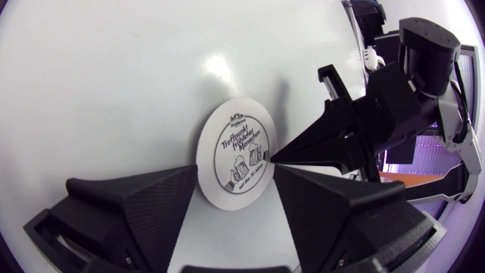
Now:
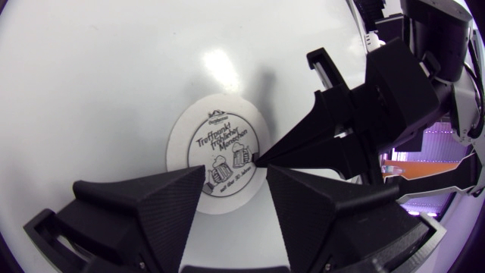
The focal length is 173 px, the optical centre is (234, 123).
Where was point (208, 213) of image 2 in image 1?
[226, 209]
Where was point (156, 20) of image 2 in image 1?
[187, 24]
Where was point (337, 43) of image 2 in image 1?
[337, 57]
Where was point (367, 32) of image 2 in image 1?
[366, 47]
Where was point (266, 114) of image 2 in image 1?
[277, 119]
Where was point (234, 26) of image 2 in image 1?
[253, 37]
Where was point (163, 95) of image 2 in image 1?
[193, 95]
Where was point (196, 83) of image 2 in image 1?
[222, 87]
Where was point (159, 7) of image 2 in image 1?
[190, 12]
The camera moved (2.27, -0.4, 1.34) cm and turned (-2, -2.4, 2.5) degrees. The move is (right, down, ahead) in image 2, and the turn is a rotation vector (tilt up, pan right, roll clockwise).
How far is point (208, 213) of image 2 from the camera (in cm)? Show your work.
Match in image 1: (226, 209)
Lens distortion: too large to triangulate
Estimated depth ≈ 13.0 cm
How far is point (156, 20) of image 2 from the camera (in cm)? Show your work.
Match in image 1: (187, 24)
Lens distortion: too large to triangulate
Estimated depth ≈ 10.3 cm
